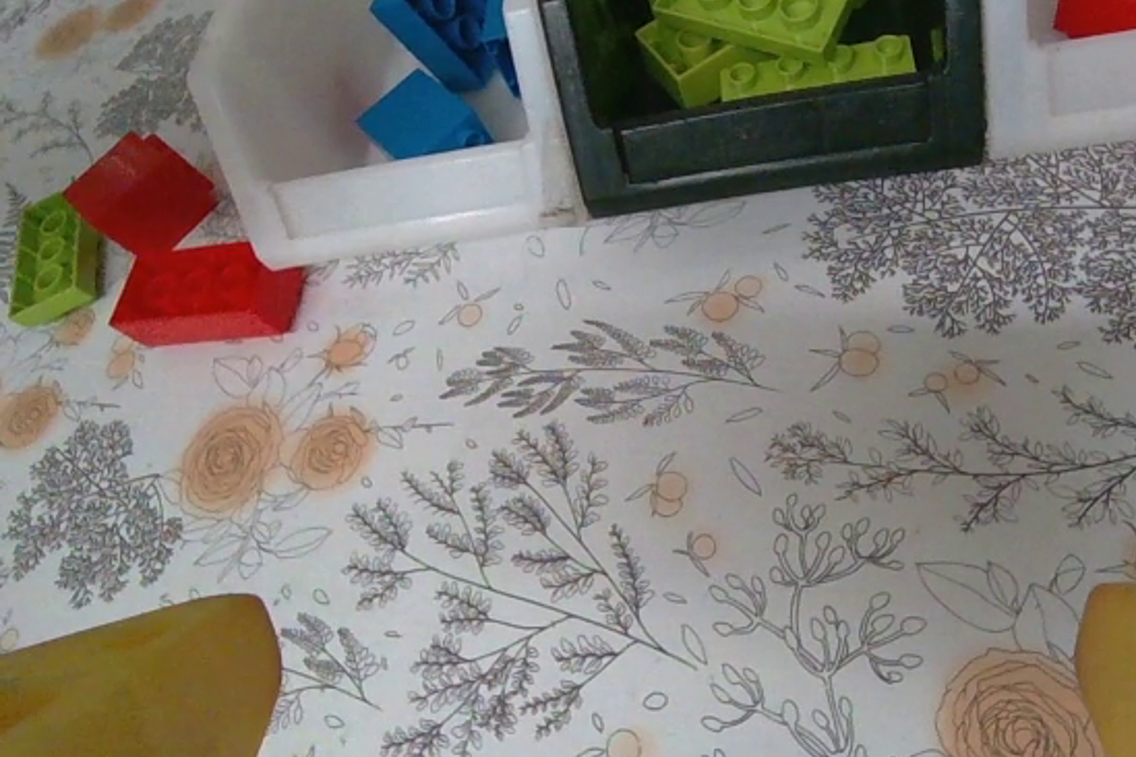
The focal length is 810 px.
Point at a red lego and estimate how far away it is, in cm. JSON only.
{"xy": [187, 294], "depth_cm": 29.5}
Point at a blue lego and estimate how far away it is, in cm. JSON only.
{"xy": [429, 5], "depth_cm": 30.4}
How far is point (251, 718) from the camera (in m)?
0.089
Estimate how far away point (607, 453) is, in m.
0.246
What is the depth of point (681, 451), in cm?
24.0
